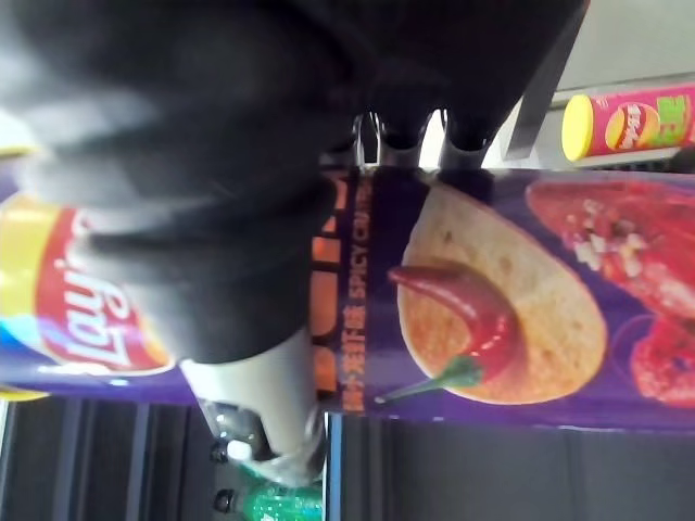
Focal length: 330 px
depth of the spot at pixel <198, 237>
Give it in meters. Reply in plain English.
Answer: The estimated depth of the spot at pixel <198, 237> from the camera is 0.050 meters.
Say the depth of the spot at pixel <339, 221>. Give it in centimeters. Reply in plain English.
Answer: The range from the camera to the spot at pixel <339, 221> is 8.5 centimeters.
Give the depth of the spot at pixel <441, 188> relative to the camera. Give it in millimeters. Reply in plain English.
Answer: The z-distance from the camera to the spot at pixel <441, 188> is 89 millimeters.
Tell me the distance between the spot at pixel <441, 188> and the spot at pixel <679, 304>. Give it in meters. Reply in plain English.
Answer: As the crow flies, the spot at pixel <441, 188> to the spot at pixel <679, 304> is 0.063 meters.
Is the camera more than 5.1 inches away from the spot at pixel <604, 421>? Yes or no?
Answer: no
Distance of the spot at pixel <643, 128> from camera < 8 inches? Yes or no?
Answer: no
